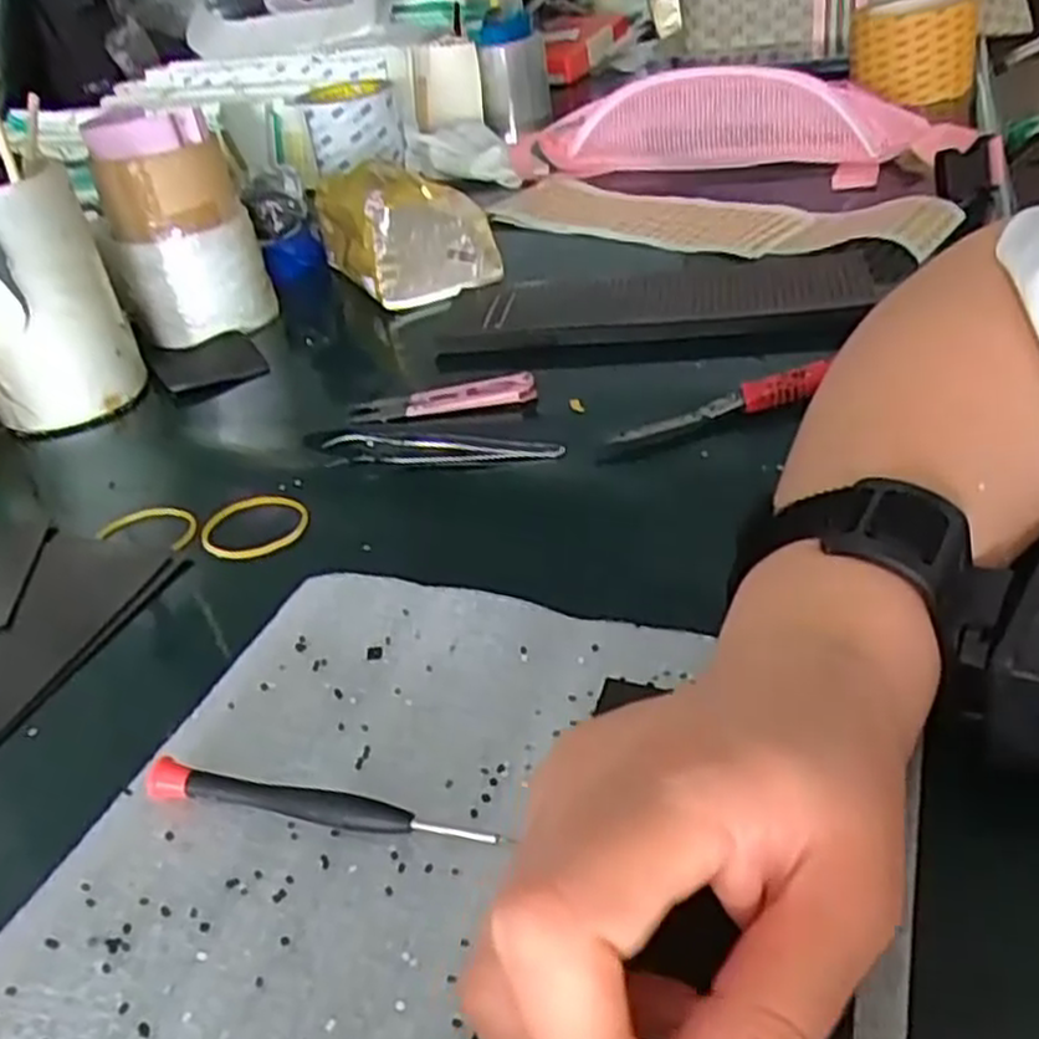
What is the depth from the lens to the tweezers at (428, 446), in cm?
43.7
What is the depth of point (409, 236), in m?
0.616
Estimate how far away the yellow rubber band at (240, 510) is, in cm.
42.0
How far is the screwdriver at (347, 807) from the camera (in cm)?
27.0
